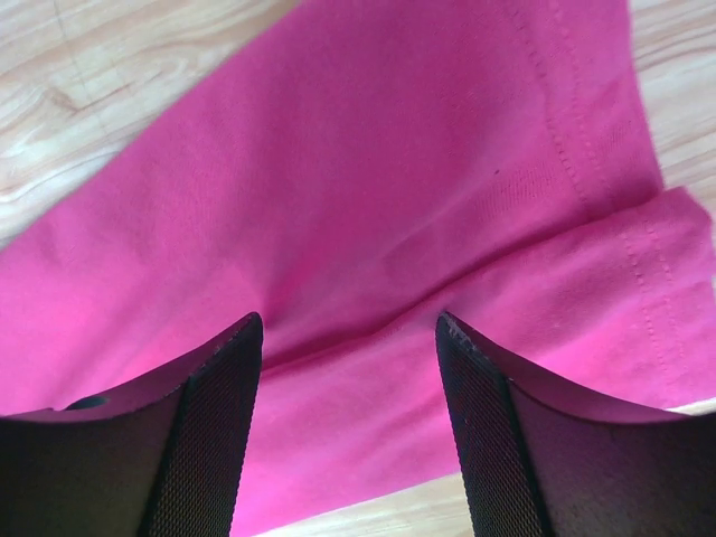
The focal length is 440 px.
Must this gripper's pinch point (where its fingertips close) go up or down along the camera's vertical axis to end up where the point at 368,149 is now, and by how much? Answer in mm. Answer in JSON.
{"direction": "up", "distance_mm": 55}

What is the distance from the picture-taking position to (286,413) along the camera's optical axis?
7.40 inches

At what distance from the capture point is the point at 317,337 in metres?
0.17

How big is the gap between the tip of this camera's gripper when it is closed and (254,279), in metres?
0.04

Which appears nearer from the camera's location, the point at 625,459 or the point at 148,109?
the point at 625,459

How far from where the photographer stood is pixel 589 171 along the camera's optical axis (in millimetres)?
130

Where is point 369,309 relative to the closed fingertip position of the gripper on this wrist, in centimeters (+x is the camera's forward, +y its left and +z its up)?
(1.1, -0.7, 0.5)

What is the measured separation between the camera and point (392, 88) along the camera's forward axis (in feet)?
0.39

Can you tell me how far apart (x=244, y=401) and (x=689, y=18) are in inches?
6.17

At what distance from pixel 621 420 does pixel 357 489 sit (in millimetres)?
187

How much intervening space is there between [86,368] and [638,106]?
0.728 feet

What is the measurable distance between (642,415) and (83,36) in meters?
0.15

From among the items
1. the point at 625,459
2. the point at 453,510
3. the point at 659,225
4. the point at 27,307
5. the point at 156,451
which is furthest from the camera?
the point at 453,510

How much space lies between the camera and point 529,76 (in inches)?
4.58

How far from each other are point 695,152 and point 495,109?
2.47 inches

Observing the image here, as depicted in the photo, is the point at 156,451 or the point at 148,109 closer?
the point at 156,451

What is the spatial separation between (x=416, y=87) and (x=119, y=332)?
0.14 m

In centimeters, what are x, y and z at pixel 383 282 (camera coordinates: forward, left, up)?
(15.4, -1.1, -0.6)

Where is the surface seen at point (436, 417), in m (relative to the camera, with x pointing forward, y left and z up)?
(0.189, -0.037, -0.066)

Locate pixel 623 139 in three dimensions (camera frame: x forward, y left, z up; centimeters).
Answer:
(12.4, -7.9, 3.7)

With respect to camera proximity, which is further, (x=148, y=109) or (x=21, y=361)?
(x=21, y=361)

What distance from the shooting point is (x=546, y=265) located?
145mm

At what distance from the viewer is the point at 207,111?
0.13 meters

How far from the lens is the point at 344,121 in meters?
0.12

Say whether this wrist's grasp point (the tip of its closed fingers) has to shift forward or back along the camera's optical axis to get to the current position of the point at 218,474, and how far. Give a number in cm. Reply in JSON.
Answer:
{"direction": "back", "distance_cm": 4.8}

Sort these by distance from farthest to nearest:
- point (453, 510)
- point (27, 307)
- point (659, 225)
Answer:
1. point (453, 510)
2. point (27, 307)
3. point (659, 225)

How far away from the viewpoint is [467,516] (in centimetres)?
22.9
